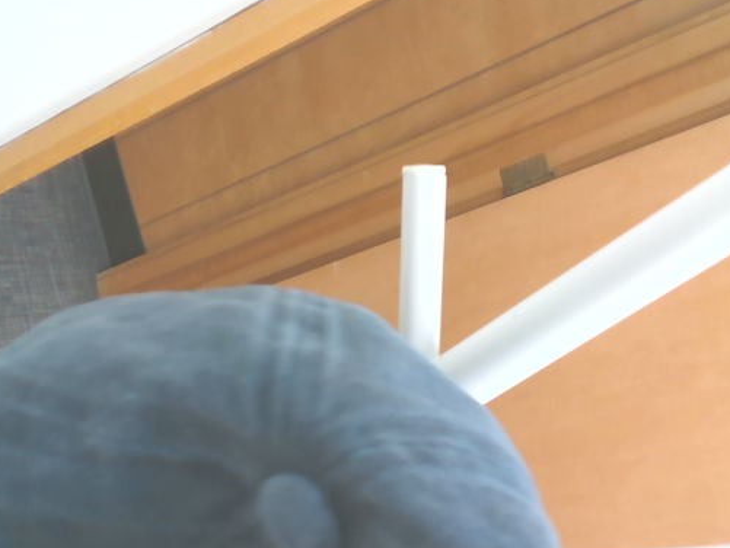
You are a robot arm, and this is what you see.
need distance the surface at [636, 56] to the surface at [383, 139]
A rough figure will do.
0.4 m.

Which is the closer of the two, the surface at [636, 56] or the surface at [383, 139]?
The surface at [636, 56].

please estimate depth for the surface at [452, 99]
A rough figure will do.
1.4 m.

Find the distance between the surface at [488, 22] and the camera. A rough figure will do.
1.4 m.

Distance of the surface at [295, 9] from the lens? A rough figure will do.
0.5 m.

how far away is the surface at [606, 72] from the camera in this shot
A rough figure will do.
1.3 m.

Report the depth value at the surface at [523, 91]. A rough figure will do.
1.3 m.

